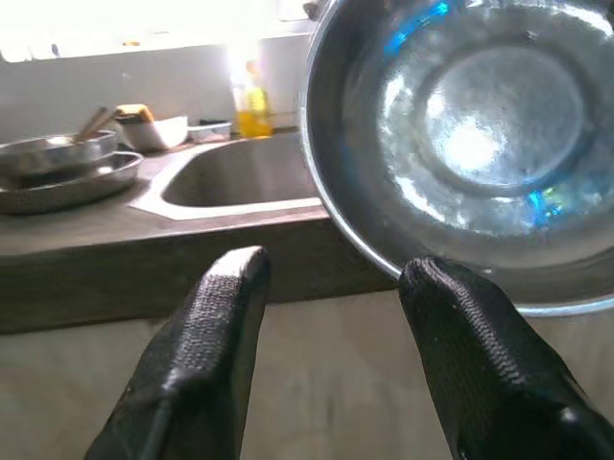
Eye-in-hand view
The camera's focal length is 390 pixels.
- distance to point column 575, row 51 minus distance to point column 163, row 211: -26 centimeters
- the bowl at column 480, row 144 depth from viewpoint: 17 centimeters
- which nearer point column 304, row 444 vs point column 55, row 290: Point column 55, row 290
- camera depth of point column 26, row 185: 43 centimeters
